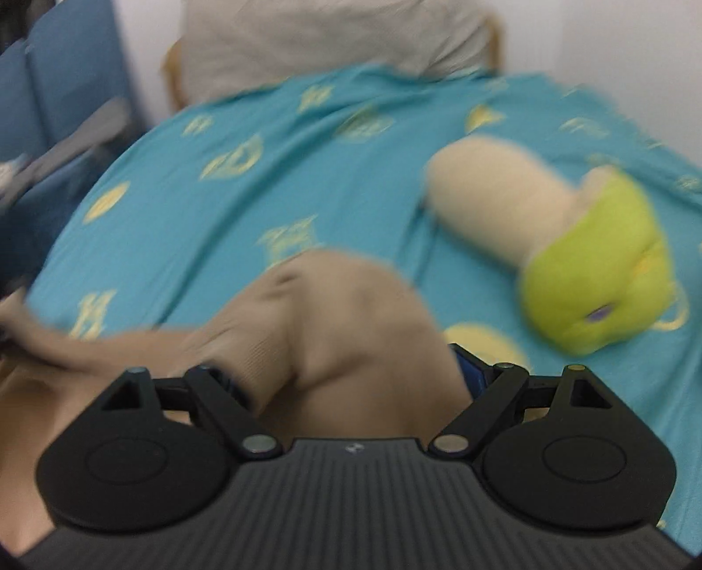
Q: At what distance from the camera does the spot at pixel (x=181, y=385) appear in mm? Spell it out.
A: Eighty-one millimetres
Q: 60 millimetres — is the plush toy at (x=572, y=253) closer than that to the camera?
A: No
Q: The spot at pixel (x=337, y=79) — depth in mm? Spell it out.
A: Four hundred eighty-eight millimetres
